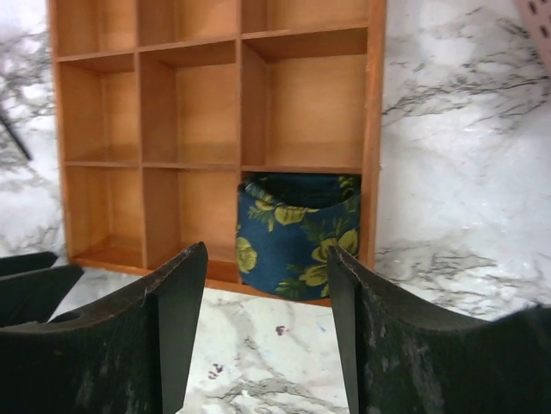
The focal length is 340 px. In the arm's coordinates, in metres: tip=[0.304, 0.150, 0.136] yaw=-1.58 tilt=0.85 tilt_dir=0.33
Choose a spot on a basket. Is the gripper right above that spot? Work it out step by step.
Basket: at (294, 216)
Where the gripper would land: (293, 239)
Offset right in the picture ~ 0.002 m
Offset up in the picture ~ 0.013 m
Picture right, in the arm's axes = (cos(yaw), sin(yaw)) = (cos(-1.58), sin(-1.58)) = (-0.009, -1.000)
Picture up, in the arm's axes = (-sin(yaw), cos(yaw)) = (1.000, -0.009)
Move = offset right * picture right + offset up * picture up = 0.002 * (-0.009, -1.000) + 0.013 * (1.000, -0.009) = (0.013, -0.002) m
Target = tip + move = (0.304, 0.150) + (0.013, -0.002) = (0.317, 0.148) m
Length of the move = sqrt(0.013**2 + (-0.002)**2) = 0.013 m
Lined up (within 0.02 m)? 0.013 < 0.02, so yes
